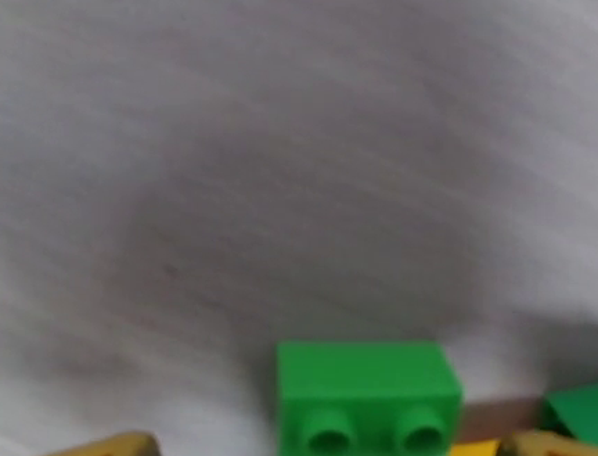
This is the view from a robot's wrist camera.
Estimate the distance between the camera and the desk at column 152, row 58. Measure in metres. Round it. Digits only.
0.09
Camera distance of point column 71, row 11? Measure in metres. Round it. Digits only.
0.09
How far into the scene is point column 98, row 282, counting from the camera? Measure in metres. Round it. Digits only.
0.10
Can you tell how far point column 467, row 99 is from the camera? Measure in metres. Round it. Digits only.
0.10
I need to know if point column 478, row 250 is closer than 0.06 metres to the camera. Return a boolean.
False
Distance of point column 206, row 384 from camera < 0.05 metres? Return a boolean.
False
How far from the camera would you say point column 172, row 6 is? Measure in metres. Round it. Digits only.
0.09
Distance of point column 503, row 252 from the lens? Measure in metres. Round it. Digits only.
0.11
